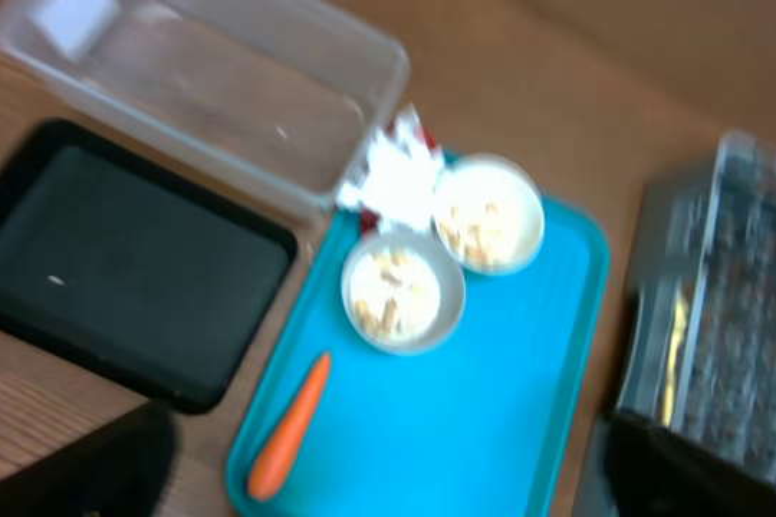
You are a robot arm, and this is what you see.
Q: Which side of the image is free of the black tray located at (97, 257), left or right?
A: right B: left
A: A
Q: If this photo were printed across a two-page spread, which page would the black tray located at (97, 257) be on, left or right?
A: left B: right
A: A
